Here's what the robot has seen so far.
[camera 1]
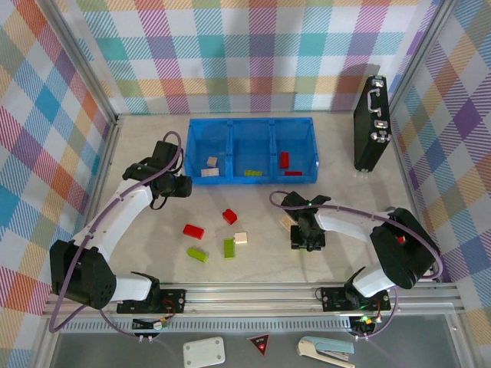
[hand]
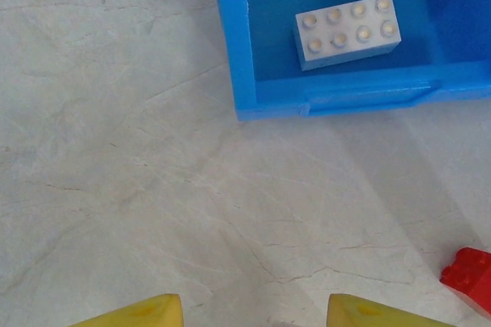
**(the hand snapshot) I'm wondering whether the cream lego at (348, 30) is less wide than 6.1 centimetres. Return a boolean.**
True

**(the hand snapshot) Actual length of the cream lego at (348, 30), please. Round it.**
6 centimetres

